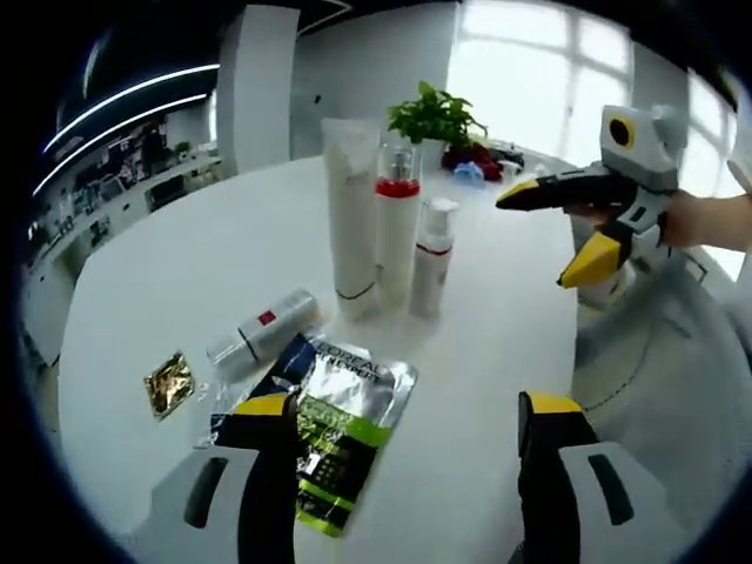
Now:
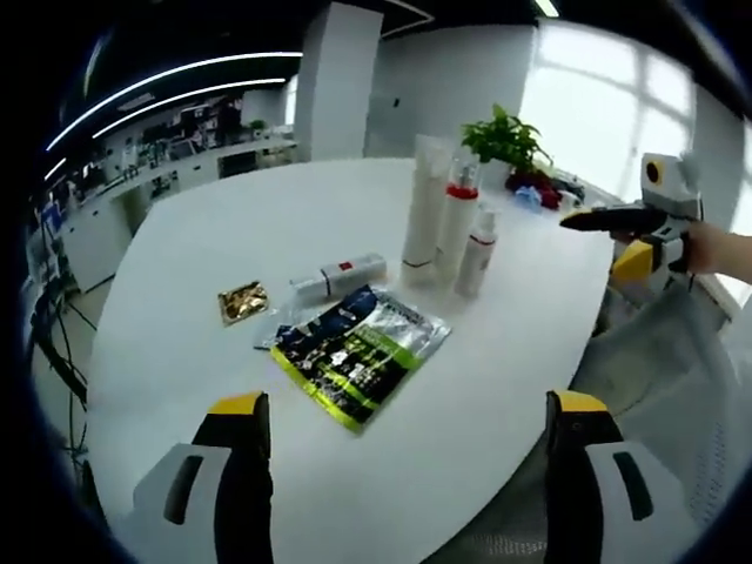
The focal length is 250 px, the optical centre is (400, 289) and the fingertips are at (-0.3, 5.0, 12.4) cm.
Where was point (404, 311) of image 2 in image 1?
[353, 363]
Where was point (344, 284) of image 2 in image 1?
[270, 342]
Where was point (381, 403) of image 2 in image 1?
[356, 500]
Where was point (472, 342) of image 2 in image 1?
[446, 383]
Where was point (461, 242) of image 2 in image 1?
[406, 251]
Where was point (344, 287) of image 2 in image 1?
[273, 345]
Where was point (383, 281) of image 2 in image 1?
[319, 323]
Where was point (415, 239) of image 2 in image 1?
[345, 261]
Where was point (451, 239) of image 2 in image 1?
[393, 249]
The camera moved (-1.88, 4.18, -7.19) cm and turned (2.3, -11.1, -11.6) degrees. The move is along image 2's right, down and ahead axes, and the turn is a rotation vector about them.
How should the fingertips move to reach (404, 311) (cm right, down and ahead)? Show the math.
Same point in image 1: (353, 363)
Lens distortion: small
With the camera's turn undone = (353, 363) rotated by (-2.3, 11.1, 11.6) degrees = (387, 366)
Disparity in y = 366 - 311 = 55 px
Pixels from centre = 366 - 289 = 77 px
Depth = (focal length · move down - pixels from centre · move ahead) / disparity = (250 · 4.18 - 77 · (-7.19)) / 55 = (1045 - (-553.63)) / 55 = 1598.63 / 55 = 29.1 cm
Right of the camera = (x - centre x) · depth / focal length = (404 - 400) · 29.1 / 250 = 0.5 cm
Down from the camera = (y - centre y) · depth / focal length = (311 - 289) · 29.1 / 250 = 2.6 cm
From the fingertips = (right, down, depth) - fingertips = (0.5, 2.6, 29.1) - (-0.3, 5.0, 12.4) = (0.8, -2.4, 16.7) cm
Would the fingertips close on that exact spot? no
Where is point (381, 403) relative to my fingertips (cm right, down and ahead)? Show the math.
Same point in image 1: (356, 500)
Lens distortion: too large to triangulate
Depth by eye ≈ 19.3 cm
Right of the camera ≈ -1.6 cm
Down from the camera ≈ 9.5 cm
From the fingertips = (right, down, depth) - fingertips = (-1.6, 9.5, 19.3) - (-0.3, 5.0, 12.4) = (-1.3, 4.5, 6.9) cm
Would the fingertips close on that exact spot? no
